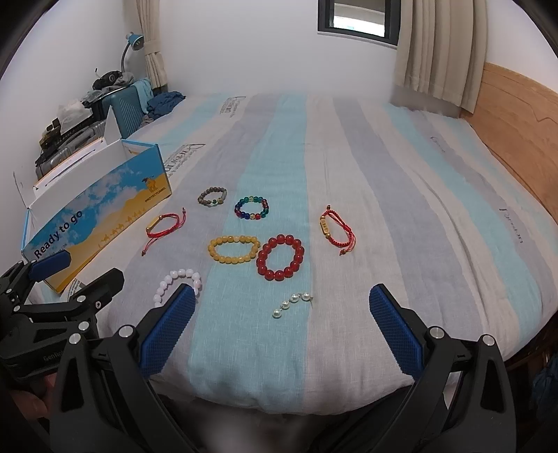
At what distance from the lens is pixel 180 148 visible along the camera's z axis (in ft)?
2.07

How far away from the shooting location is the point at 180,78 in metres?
1.02

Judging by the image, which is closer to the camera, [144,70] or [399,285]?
[399,285]

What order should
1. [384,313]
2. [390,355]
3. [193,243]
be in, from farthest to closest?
[193,243]
[390,355]
[384,313]

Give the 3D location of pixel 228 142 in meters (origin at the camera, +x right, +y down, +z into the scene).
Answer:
(-0.182, -0.274, 0.645)

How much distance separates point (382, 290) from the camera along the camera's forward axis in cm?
9.8

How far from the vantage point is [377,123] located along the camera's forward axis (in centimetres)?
84.0

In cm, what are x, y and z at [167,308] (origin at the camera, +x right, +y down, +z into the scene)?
(-5.2, 3.6, 8.0)

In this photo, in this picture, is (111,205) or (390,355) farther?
(111,205)

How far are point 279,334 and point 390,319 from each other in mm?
182

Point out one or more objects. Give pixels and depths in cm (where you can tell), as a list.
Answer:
- wooden headboard [515,115]
- pearl strand [295,298]
- striped bed cover [348,174]: 49.5 cm

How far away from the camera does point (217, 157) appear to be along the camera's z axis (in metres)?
0.56

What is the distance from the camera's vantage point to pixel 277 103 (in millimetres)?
960

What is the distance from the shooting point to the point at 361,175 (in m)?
0.50

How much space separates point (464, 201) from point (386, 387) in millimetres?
529

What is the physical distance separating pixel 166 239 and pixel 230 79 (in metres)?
1.18

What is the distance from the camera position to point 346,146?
642 mm

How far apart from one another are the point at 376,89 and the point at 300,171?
3.431 feet
